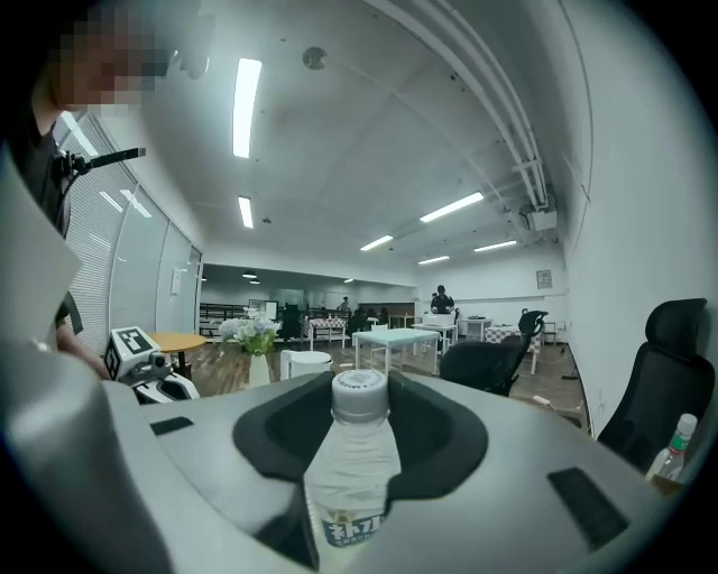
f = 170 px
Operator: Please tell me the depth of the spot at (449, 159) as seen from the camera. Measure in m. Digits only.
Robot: 2.40
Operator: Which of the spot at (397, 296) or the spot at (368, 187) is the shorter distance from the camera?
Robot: spot at (368, 187)
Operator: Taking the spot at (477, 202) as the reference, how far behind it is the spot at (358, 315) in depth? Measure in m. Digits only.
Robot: 1.52
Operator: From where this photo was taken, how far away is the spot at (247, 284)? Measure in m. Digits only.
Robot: 5.22
